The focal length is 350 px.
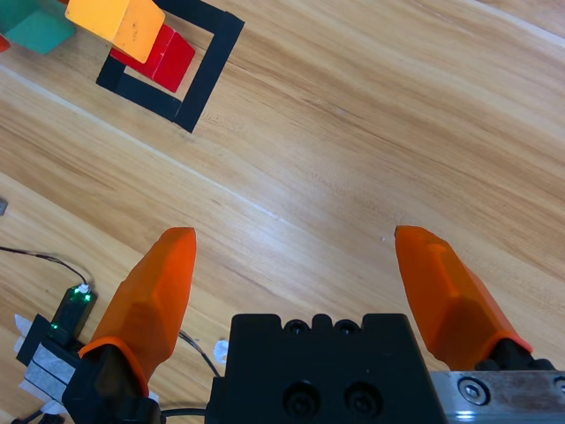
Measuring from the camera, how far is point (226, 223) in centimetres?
30.4

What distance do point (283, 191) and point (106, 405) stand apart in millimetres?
232

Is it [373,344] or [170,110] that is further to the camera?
[170,110]

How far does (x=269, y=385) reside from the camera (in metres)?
0.07

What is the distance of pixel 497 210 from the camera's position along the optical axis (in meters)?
0.27

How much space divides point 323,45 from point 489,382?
270 mm

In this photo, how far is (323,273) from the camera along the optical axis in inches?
11.67

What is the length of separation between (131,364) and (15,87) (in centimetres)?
35.4

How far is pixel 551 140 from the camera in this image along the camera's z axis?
262 mm

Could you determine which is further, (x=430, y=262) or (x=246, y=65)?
(x=246, y=65)

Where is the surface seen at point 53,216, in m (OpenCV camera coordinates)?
(-0.219, -0.002, 0.328)

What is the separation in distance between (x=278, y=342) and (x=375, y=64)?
0.26m

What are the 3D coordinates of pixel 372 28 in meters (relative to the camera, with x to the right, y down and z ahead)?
(0.072, -0.151, 0.272)

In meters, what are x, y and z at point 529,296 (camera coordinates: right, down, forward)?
(0.198, 0.062, 0.275)

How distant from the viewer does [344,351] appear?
0.07 m

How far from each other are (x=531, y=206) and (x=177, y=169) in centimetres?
29.3

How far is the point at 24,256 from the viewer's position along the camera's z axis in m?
0.34

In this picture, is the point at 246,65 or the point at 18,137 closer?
the point at 246,65

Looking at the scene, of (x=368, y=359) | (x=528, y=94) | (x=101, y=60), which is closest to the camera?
(x=368, y=359)

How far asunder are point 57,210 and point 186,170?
0.14 m

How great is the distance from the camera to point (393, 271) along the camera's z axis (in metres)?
0.29

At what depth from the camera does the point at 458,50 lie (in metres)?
0.27

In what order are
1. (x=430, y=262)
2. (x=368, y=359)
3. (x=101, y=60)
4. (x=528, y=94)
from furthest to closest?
(x=101, y=60), (x=528, y=94), (x=430, y=262), (x=368, y=359)
